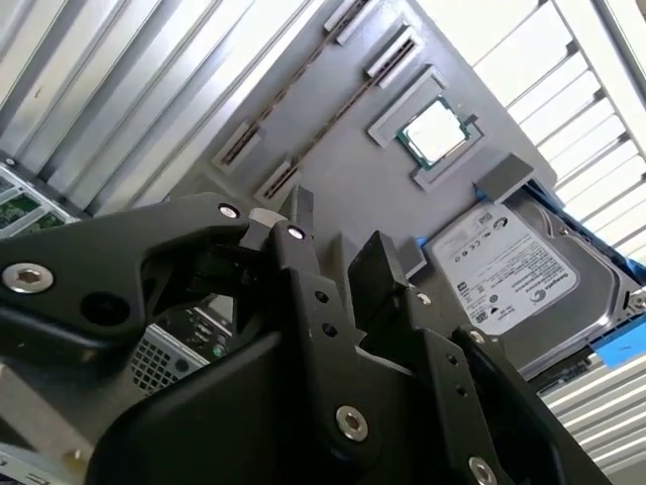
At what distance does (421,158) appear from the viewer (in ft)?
0.902

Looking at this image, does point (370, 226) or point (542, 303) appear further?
point (370, 226)

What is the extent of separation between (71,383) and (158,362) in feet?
0.798

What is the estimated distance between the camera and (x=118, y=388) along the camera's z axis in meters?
0.062

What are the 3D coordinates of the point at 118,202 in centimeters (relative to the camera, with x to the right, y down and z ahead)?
(-15.9, -3.0, 31.0)

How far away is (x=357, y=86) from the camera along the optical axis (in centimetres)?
26.3

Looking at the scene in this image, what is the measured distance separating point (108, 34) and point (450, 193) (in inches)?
10.13

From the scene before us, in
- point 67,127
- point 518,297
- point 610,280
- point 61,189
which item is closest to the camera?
point 610,280

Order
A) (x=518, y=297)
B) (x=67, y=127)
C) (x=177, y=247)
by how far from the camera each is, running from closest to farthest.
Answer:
1. (x=177, y=247)
2. (x=518, y=297)
3. (x=67, y=127)

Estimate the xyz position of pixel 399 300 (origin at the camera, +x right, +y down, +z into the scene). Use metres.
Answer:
(0.023, 0.018, 0.121)

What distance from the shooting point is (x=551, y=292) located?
203 mm

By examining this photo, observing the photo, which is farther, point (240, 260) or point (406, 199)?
point (406, 199)

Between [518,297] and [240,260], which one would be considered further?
[518,297]

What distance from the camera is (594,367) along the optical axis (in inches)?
7.28

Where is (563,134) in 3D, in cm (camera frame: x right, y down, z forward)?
(17.4, -7.7, 28.5)

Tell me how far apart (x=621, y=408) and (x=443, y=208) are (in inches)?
12.57

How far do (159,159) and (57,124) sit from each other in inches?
2.91

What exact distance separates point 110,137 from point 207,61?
0.301 feet

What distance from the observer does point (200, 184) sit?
0.970 feet

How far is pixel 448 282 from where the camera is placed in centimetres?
26.5

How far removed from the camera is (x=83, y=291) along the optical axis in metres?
0.062

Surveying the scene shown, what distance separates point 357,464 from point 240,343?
0.047 meters

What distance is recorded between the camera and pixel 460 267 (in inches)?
10.44
